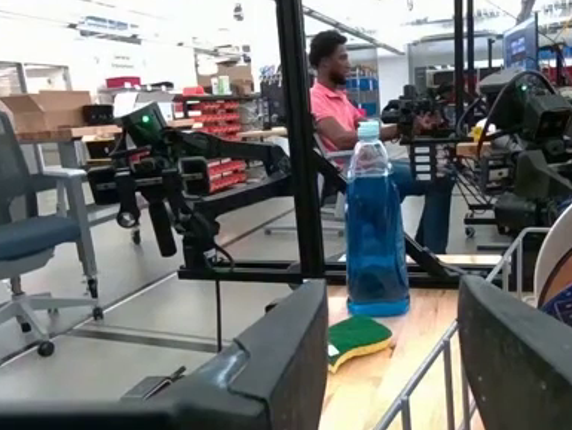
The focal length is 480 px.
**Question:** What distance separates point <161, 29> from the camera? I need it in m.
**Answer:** Approx. 5.947m.

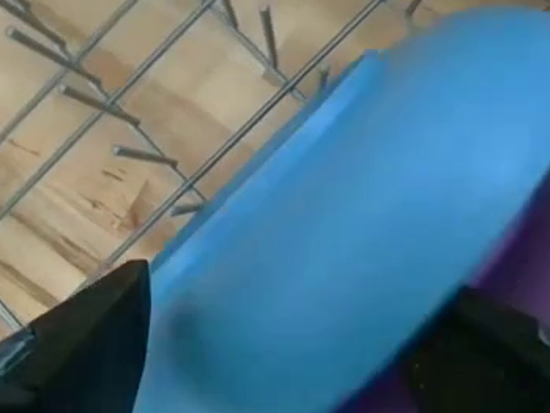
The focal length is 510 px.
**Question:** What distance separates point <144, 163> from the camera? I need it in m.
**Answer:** Approx. 0.326m.

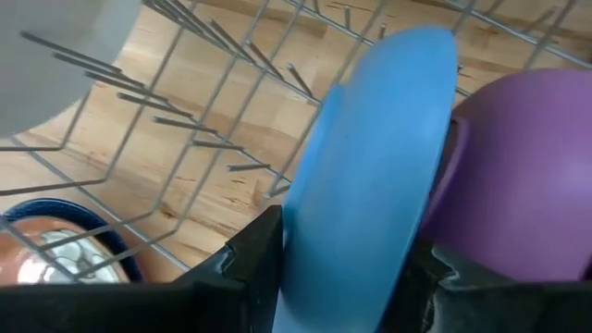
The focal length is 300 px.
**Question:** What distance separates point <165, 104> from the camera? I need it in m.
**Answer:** Approx. 0.356m.

